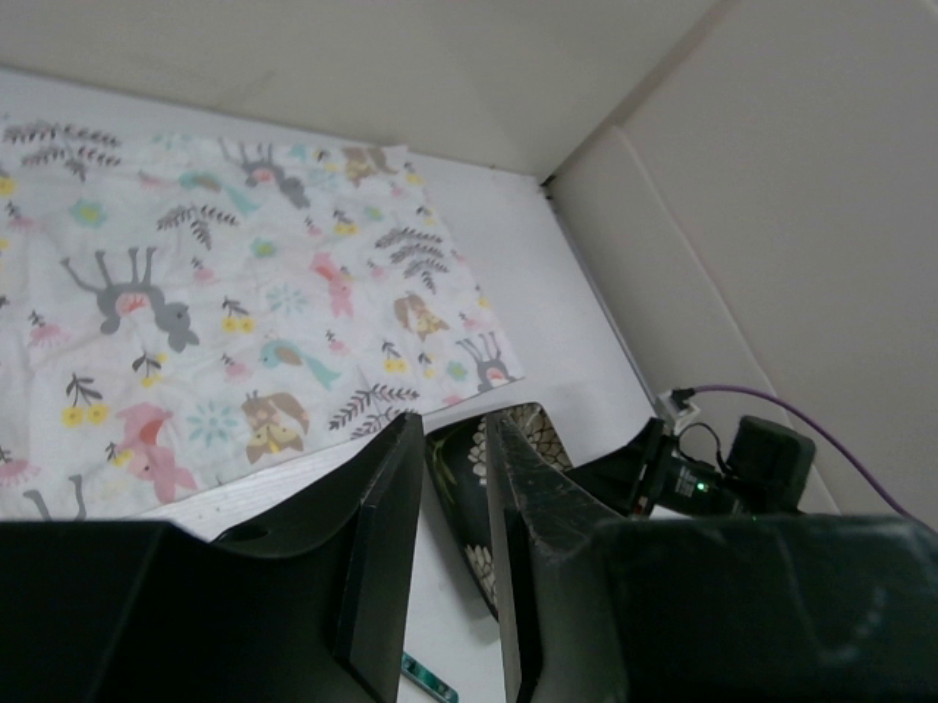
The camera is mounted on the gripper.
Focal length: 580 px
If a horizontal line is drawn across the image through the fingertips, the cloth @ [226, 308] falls above it.
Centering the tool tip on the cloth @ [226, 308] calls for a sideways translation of 21.1 centimeters to the left.
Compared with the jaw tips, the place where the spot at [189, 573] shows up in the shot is lower.
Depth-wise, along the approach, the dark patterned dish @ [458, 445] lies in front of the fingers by 20.0 centimeters.
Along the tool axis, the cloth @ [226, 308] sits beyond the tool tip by 27.2 centimeters.
